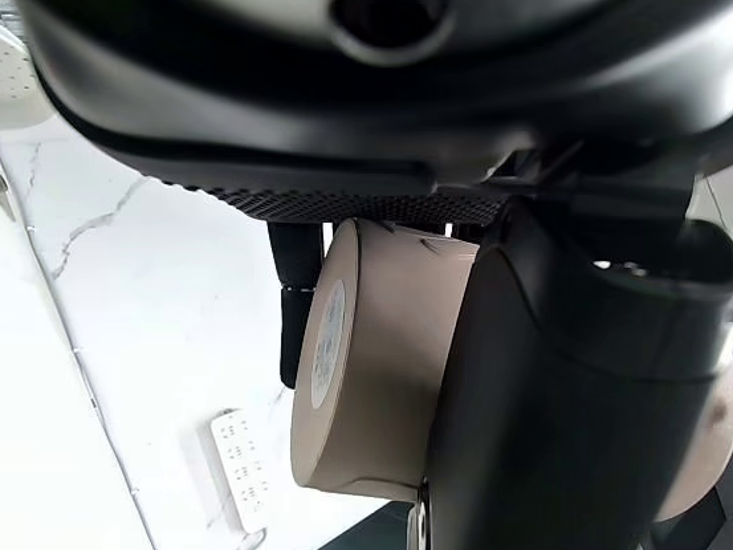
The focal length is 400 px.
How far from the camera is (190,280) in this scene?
756 mm

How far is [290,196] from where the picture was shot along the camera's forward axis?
0.284 feet

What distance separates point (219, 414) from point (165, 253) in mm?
303

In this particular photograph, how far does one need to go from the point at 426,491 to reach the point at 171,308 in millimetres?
741

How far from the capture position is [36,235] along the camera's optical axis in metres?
0.671

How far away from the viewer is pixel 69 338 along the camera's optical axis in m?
0.648

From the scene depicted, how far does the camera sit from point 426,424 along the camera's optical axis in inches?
3.15

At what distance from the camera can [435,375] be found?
0.079 m

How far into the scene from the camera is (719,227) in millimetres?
57

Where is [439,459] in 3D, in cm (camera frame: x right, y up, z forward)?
(1.4, -3.5, 7.4)

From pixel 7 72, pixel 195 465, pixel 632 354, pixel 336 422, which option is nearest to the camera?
pixel 632 354

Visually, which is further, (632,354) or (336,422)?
(336,422)

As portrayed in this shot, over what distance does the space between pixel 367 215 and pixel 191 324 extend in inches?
28.34

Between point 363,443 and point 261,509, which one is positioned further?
point 261,509

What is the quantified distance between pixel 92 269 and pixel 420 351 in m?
0.769

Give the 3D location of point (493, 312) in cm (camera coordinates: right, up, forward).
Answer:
(2.0, -0.6, 6.2)

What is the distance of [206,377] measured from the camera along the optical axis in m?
0.723

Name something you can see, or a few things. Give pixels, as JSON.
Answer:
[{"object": "cup", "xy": [374, 371]}]
